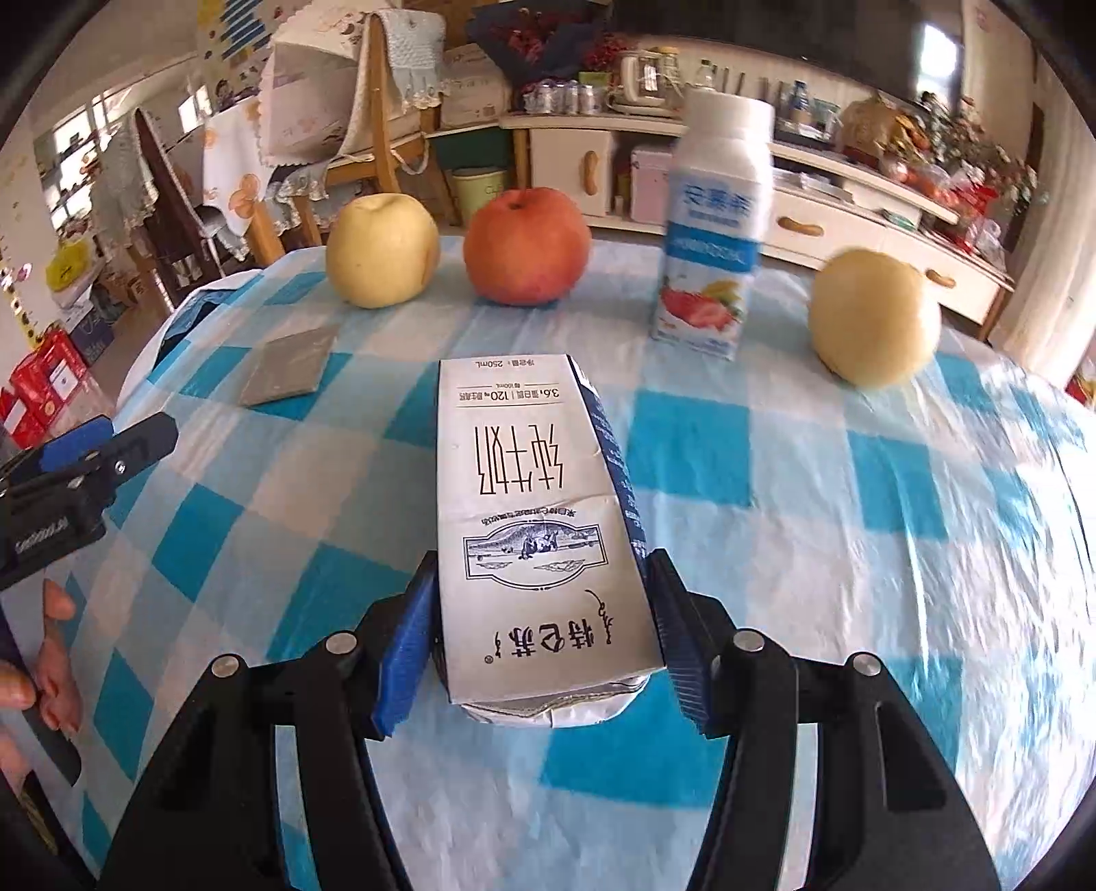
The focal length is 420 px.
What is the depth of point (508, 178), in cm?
120.3
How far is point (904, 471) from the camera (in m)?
0.15
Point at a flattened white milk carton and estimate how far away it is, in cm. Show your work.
Position in the image: (528, 521)
Edges: (436, 545), (643, 535)
Apparent span = √((643 − 436)² + (545 − 535)²) = 207 px
Actual span ≈ 5.4 cm
Depth = focal length × actual span ÷ apparent span = 420 × 5.4 ÷ 207 = 11.0 cm
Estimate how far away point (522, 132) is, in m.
1.00
